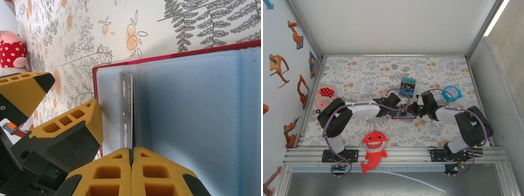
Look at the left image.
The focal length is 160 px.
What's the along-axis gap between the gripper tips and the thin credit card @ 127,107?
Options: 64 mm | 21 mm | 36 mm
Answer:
36 mm
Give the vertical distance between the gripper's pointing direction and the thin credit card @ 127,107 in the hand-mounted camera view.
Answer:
Up: 11 mm.
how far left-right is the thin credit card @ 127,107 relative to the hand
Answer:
Left: 4 mm.
